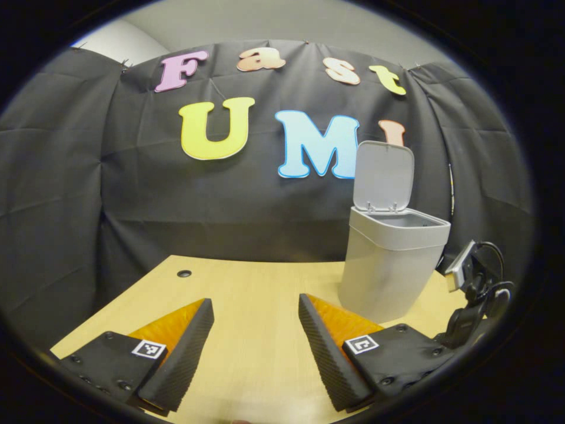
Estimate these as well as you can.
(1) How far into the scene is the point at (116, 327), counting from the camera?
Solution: Approx. 25.5 centimeters
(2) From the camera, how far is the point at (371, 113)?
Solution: Approx. 66.0 centimeters
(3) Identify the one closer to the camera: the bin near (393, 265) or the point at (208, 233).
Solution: The bin near (393, 265)
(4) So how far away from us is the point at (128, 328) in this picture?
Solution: Approx. 27.1 centimeters
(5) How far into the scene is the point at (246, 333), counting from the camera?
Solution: Approx. 36.3 centimeters
